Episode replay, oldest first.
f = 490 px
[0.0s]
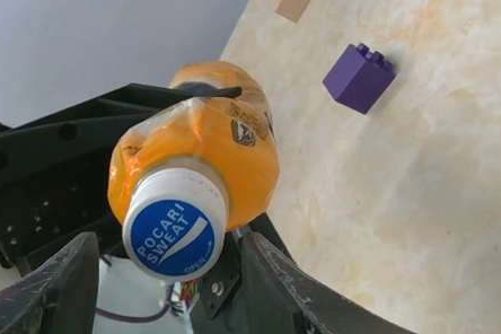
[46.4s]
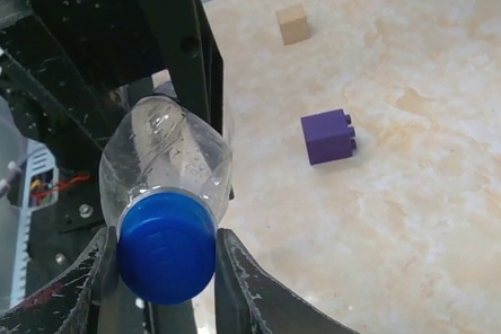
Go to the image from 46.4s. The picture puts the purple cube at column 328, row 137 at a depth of 421 mm.
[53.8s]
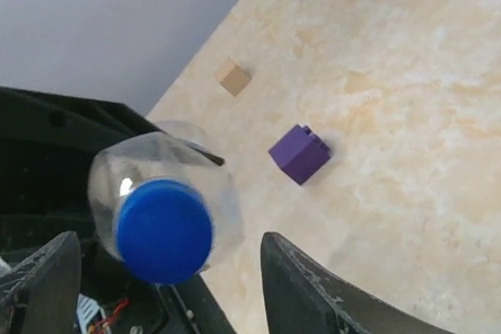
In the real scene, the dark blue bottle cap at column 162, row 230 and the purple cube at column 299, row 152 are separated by 309 mm, point to point.
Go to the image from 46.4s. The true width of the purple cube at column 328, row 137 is 43 mm.
